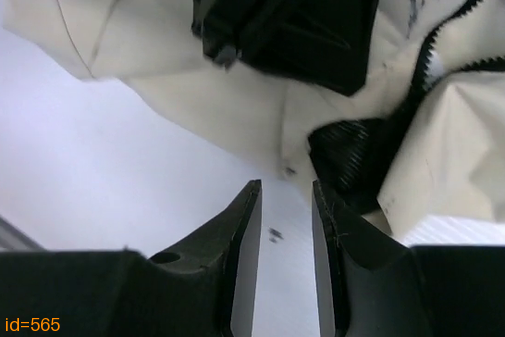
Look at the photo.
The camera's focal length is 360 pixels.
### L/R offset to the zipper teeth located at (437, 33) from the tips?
82 mm right

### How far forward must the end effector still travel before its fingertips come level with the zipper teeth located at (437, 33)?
75 mm

